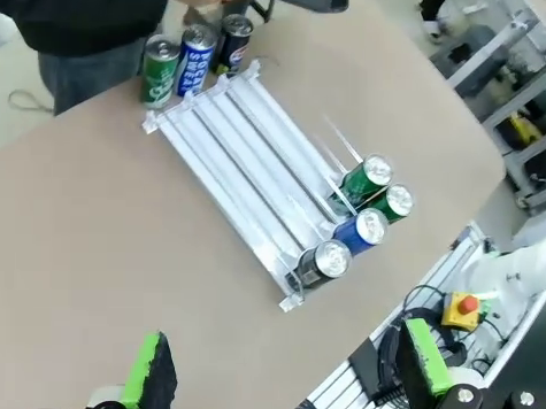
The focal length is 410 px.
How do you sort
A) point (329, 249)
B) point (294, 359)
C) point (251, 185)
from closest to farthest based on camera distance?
point (329, 249) < point (294, 359) < point (251, 185)

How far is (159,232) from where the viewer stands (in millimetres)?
609

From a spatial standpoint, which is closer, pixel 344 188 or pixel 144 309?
pixel 144 309

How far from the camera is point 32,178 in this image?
56.9cm

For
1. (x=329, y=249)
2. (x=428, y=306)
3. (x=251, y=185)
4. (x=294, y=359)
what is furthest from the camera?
(x=428, y=306)

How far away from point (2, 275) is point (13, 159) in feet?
0.61

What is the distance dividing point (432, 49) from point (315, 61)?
6.598 feet

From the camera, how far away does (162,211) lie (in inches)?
24.48

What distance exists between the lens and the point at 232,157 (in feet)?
2.25

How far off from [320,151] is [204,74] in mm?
250

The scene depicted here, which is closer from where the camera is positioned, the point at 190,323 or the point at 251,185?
the point at 190,323

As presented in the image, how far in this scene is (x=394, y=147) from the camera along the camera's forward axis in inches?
32.43

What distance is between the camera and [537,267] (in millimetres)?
757

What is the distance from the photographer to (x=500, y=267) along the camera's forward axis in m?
0.87

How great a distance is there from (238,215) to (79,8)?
389 mm

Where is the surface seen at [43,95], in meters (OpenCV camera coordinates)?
(-0.975, -0.481, 1.549)

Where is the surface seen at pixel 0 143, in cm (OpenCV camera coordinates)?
(-109.5, -26.8, 141.8)

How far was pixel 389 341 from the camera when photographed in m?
0.82

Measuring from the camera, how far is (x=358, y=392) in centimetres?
77.4

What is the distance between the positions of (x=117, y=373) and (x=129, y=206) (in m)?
0.25

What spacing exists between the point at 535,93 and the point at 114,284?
214.4 cm

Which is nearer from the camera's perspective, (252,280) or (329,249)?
(329,249)

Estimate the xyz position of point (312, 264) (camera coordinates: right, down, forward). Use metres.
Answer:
(0.053, 0.080, 0.548)
